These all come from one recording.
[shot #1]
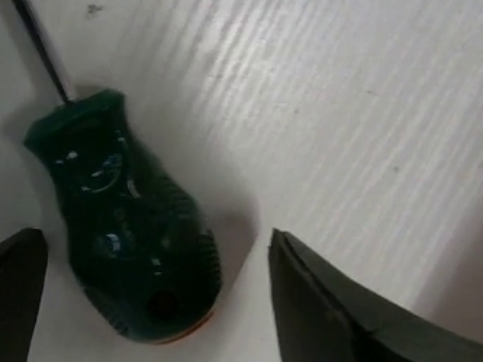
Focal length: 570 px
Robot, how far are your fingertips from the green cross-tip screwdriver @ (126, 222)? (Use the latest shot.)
0.026 metres
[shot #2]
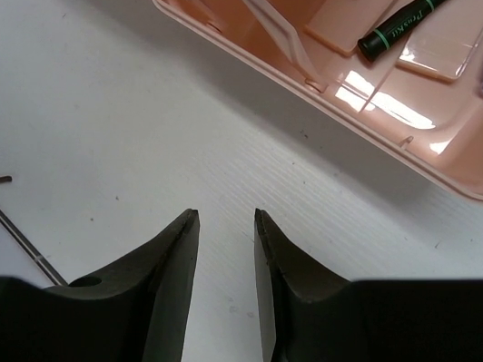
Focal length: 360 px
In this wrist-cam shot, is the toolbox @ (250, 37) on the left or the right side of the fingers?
right
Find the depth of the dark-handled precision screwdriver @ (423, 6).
0.232 metres
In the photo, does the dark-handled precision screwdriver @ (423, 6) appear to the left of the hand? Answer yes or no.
no
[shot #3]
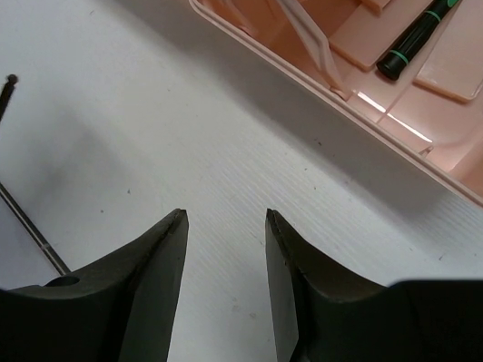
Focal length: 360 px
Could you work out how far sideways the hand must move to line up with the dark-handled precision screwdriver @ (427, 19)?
0.138 metres to the right
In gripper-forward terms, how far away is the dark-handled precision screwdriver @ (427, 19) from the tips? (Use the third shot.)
0.167 metres
